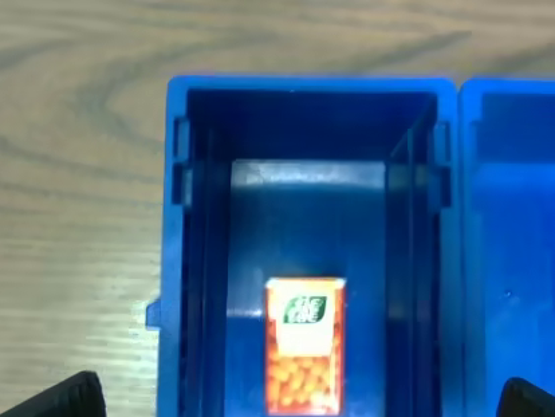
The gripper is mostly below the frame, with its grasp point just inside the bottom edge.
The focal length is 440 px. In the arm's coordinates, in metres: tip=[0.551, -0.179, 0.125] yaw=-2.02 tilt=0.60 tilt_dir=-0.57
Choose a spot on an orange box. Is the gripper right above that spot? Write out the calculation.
Orange box: pixel (304, 301)
Going straight down, the gripper lands at: (288, 350)
Offset right in the picture ~ 0.007 m
Offset up in the picture ~ 0.022 m
Picture right, in the arm's axes = (cos(yaw), sin(yaw)) = (cos(-2.02), sin(-2.02)) = (-0.434, -0.901)
Picture up, in the arm's axes = (-sin(yaw), cos(yaw)) = (0.901, -0.434)
Move = offset right * picture right + offset up * picture up = 0.007 * (-0.434, -0.901) + 0.022 * (0.901, -0.434) = (0.017, -0.016) m
Target = tip + move = (0.551, -0.179) + (0.017, -0.016) = (0.568, -0.195) m
Distance to move = sqrt(0.017**2 + (-0.016)**2) = 0.023 m
Lined up (within 0.02 m)? 0.023 >= 0.02, so no
